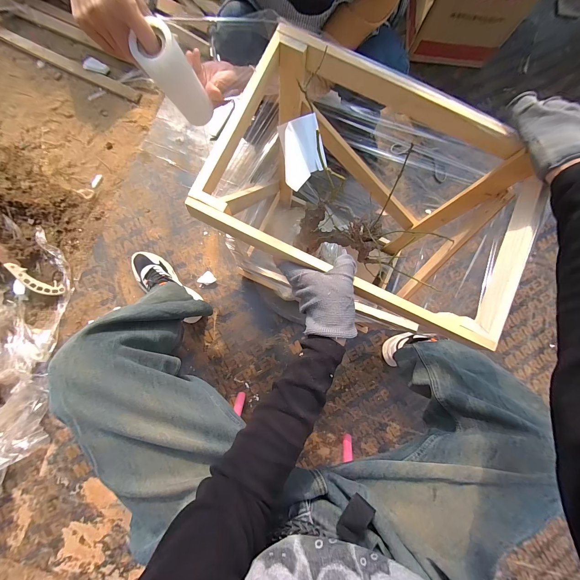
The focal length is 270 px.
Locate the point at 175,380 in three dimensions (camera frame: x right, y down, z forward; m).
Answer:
(-0.175, 0.138, 0.407)

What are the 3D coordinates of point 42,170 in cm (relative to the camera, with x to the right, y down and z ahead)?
(-82.7, -40.0, 89.2)

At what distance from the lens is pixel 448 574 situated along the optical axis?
1.225 feet

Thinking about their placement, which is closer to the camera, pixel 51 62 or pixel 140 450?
pixel 140 450

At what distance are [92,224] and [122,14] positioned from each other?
0.718m

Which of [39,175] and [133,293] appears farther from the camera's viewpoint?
[39,175]

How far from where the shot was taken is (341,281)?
12.13 inches

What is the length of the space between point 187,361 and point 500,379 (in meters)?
0.767

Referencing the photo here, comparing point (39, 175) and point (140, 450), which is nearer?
point (140, 450)

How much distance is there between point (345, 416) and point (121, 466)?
2.067ft

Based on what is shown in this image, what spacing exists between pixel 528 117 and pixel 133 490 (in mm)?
690

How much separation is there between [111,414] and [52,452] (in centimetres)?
62.9

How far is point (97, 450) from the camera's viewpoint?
1.087ft

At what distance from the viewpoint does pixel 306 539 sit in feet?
0.813

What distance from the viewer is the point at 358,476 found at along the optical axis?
433mm

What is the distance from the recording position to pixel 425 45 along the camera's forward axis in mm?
945

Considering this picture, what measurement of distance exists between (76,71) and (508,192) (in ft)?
4.554

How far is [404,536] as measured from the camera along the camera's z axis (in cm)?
38.8

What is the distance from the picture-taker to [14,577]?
2.362 feet

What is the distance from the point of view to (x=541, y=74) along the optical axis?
1.079 m

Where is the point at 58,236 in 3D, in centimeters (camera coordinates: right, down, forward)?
(-72.9, -16.9, 83.8)

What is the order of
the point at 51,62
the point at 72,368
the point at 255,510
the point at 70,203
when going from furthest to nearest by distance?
1. the point at 51,62
2. the point at 70,203
3. the point at 72,368
4. the point at 255,510

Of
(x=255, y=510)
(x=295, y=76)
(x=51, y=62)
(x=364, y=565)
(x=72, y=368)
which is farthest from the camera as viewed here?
(x=51, y=62)
